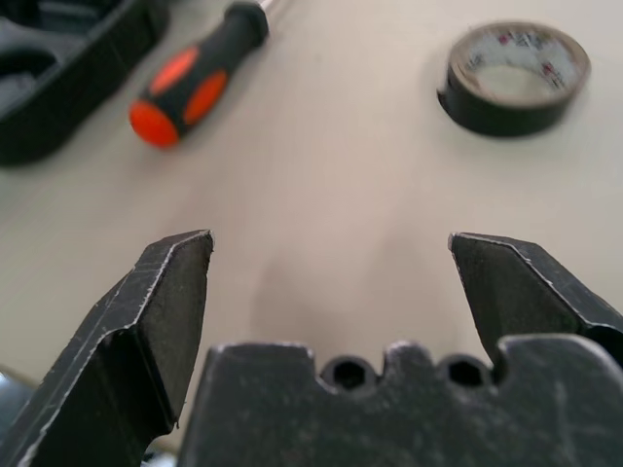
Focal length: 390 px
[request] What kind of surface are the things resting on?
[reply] They are on a smooth, plain, pale beige surface.
[request] Of the tape roll @ 514,76 and point 156,279, which has the smaller depth?
[reply] point 156,279
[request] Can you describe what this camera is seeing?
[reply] The dark jaws of a gripper fill the bottom of the view, reaching over a pale surface. Beyond them, slightly blurred, are a screwdriver with a black and orange handle at the upper left and a roll of dark tape at the upper right. Part of a black, molded-looking object shows in the top left corner.
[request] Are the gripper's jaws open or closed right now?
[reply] Open, with nothing between them.
[request] For point 562,282 and point 588,70, which is farther from the camera?
[reply] point 588,70
